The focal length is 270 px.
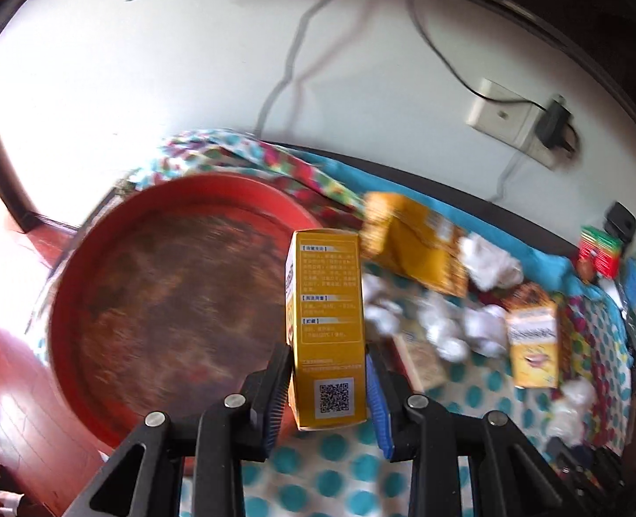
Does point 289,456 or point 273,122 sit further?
point 273,122

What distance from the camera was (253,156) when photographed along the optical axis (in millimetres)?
362

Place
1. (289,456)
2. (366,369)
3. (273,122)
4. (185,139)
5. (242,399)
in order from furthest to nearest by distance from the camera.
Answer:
(273,122) → (185,139) → (289,456) → (366,369) → (242,399)

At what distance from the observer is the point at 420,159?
1.310 feet

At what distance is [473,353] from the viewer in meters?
0.237

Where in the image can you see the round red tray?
[84,282]

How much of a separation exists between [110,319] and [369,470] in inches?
11.46

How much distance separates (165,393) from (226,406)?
178 millimetres

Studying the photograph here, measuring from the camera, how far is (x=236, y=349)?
0.733ft

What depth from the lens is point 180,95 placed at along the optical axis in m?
0.396

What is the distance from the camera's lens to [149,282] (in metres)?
0.253

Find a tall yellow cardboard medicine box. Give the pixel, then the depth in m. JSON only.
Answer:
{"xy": [326, 326], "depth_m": 0.104}

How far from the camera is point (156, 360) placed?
206mm

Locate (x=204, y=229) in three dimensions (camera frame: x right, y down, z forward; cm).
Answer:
(-13.5, -3.6, 30.2)

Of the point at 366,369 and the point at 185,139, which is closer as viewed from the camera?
the point at 366,369

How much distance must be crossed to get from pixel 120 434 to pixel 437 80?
548 millimetres

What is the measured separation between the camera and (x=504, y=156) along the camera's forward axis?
33.8cm

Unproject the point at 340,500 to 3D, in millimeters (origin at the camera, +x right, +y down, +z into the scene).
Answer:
(16, 191, 149)

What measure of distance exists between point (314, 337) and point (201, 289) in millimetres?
192
